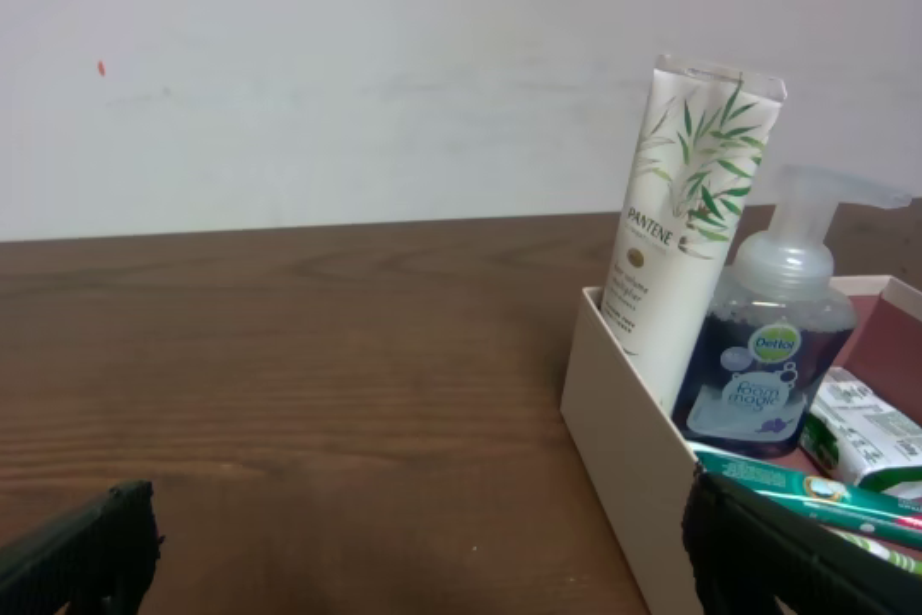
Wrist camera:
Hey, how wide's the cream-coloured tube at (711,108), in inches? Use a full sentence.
The width of the cream-coloured tube at (711,108) is 1.9 inches.
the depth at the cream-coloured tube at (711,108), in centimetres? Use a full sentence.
Along the camera's viewing axis, the cream-coloured tube at (711,108) is 22.0 centimetres out.
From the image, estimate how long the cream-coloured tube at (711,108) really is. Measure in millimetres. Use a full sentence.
End to end, the cream-coloured tube at (711,108) spans about 128 millimetres.
